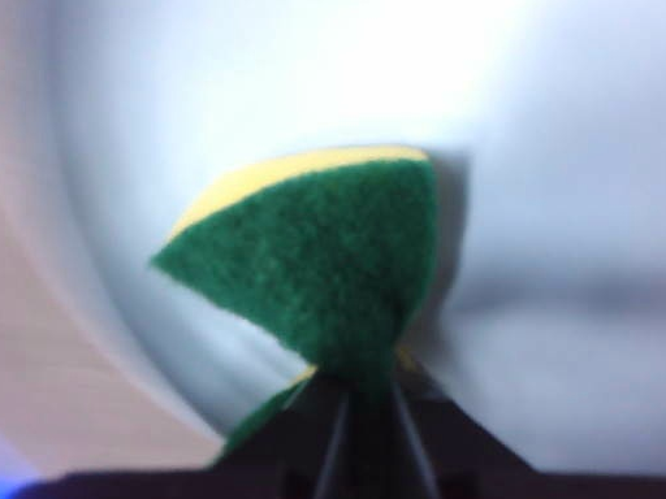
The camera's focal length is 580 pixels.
Which is further off, the cloth at (320, 260) or the spot at pixel (316, 113)?
(A) the cloth at (320, 260)
(B) the spot at pixel (316, 113)

B

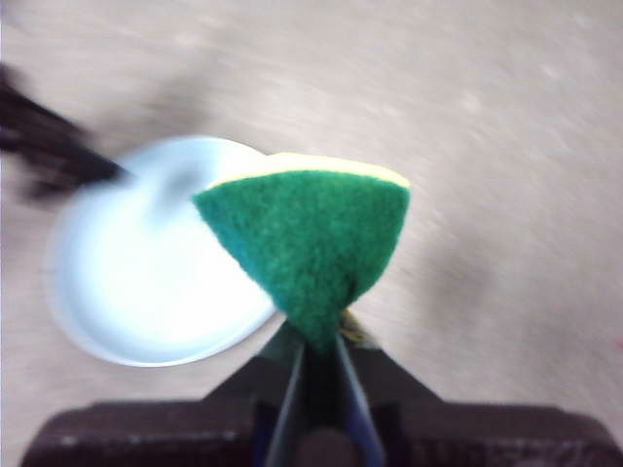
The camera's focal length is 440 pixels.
Which is further off, the cloth at (311, 244) or the plate at (157, 264)?
(A) the cloth
(B) the plate

B

